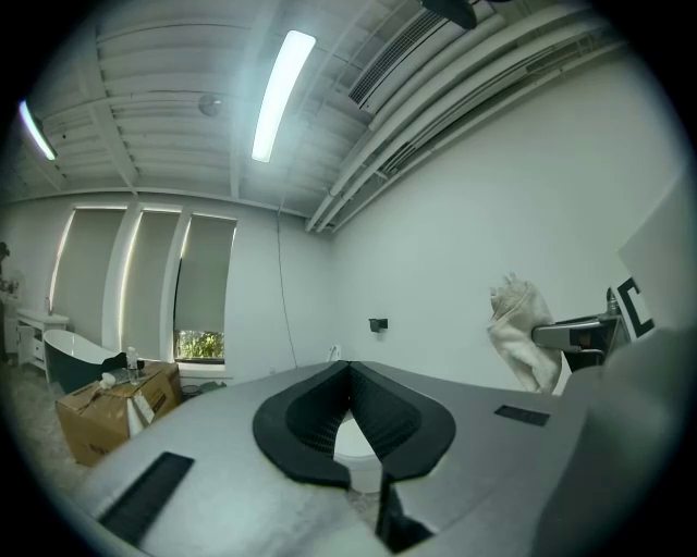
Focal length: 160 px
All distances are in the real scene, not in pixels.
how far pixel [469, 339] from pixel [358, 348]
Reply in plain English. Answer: In the real scene, pixel [469, 339] and pixel [358, 348] are separated by 1.37 m, point to point.
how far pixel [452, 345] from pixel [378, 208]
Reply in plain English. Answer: In the real scene, pixel [452, 345] and pixel [378, 208] are separated by 1.71 m, point to point.
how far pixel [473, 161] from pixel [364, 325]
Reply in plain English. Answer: In the real scene, pixel [473, 161] and pixel [364, 325] are separated by 2.02 m, point to point.
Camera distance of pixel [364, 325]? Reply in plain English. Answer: Seen from the camera, pixel [364, 325] lies at a depth of 1.98 m.
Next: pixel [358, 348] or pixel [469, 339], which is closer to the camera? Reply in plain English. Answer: Of pixel [358, 348] and pixel [469, 339], the camera is closer to pixel [469, 339].
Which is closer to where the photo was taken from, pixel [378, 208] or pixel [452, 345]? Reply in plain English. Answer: Looking at pixel [378, 208] and pixel [452, 345], the camera sits closer to pixel [452, 345].
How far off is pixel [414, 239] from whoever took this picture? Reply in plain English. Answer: The camera sees pixel [414, 239] at a depth of 1.48 m.
